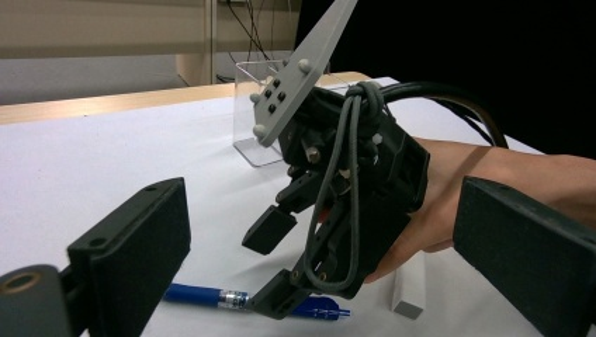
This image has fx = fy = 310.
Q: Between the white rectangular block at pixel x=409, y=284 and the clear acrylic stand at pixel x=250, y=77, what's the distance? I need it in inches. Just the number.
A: 9.3
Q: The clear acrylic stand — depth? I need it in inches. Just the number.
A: 12.1
